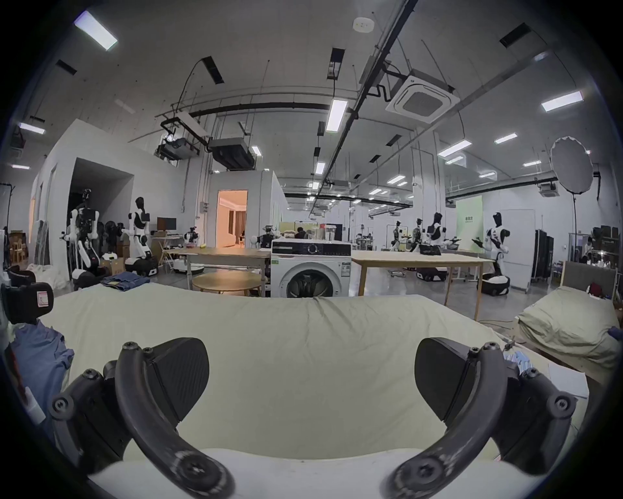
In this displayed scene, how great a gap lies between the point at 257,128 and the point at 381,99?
4.78m

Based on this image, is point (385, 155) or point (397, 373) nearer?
point (397, 373)

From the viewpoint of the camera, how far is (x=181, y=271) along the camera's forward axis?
3271mm

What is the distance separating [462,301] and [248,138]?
8862 mm

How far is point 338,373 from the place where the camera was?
1.206 ft

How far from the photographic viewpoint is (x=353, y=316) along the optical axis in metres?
0.69

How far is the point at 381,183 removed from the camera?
331.39 inches

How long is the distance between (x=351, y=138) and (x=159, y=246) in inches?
311.46

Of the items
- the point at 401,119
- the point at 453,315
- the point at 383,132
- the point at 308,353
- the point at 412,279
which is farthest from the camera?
the point at 383,132

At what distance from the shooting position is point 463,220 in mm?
3781

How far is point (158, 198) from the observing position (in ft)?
13.22

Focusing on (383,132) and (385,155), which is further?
(385,155)

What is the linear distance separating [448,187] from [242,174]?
34.141 feet

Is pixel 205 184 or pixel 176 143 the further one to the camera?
pixel 205 184

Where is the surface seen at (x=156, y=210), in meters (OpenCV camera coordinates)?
(-4.444, -1.131, 4.011)

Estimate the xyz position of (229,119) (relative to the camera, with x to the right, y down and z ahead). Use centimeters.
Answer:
(-299.3, -475.3, 519.4)

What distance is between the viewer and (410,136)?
5.72 m

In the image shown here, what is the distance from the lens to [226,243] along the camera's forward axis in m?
7.04

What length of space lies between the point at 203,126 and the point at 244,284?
6130mm

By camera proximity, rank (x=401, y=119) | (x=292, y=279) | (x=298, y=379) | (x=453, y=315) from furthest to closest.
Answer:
(x=401, y=119), (x=292, y=279), (x=453, y=315), (x=298, y=379)

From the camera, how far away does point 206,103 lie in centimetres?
387.5

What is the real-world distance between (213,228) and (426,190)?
767.8cm

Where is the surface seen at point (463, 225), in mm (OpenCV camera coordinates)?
(4020, -626, 3761)
